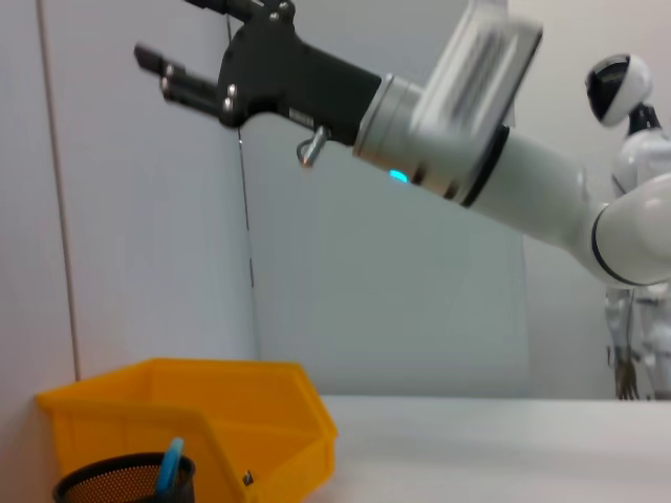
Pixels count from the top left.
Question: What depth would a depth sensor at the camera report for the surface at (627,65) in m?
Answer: 1.938 metres

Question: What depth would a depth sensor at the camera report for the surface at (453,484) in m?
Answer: 0.597 metres

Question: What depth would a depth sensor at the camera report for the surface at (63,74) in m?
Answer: 0.600 metres

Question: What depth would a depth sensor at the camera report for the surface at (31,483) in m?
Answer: 0.545 metres

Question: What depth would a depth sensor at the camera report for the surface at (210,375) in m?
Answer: 0.629 metres

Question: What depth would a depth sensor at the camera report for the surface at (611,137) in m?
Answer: 2.550 metres

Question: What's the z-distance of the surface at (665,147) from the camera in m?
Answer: 1.759 metres

